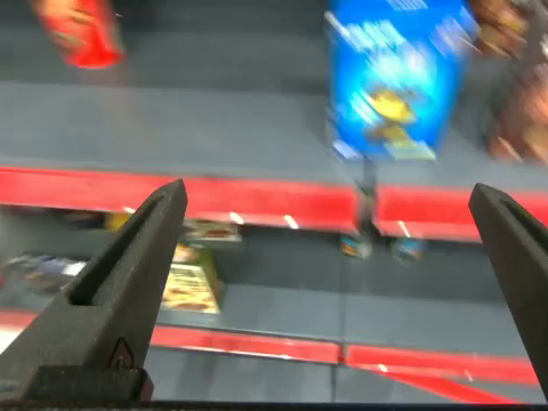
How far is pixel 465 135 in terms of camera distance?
368 millimetres

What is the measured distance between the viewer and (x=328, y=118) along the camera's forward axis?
0.401 meters

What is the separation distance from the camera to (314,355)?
25.53 inches

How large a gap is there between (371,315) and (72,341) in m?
0.637

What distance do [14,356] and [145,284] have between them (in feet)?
0.094

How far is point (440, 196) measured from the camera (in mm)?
336

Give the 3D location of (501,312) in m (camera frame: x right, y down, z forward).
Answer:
(0.398, 0.187, 0.621)

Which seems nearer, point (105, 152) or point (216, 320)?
point (105, 152)

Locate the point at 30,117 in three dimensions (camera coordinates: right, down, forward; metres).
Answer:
(-0.273, -0.100, 0.449)

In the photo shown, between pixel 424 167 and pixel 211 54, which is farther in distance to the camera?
pixel 211 54

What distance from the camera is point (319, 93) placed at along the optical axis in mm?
433

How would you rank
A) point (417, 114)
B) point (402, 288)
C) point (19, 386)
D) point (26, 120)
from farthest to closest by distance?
point (402, 288)
point (26, 120)
point (417, 114)
point (19, 386)

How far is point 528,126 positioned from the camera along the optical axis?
31.3 cm

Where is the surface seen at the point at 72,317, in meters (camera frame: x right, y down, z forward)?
(-0.038, 0.022, 0.076)

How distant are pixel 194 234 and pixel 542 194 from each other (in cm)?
61.2

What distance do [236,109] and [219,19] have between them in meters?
0.190

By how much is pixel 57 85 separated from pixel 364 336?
57.8 cm

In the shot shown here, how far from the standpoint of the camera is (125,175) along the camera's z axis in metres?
0.376

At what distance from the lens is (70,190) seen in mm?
394

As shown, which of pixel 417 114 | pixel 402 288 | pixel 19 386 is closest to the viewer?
pixel 19 386

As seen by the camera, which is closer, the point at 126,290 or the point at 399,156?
the point at 126,290

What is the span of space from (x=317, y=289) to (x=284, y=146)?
38.7 cm

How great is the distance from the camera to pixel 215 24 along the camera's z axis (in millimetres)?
540
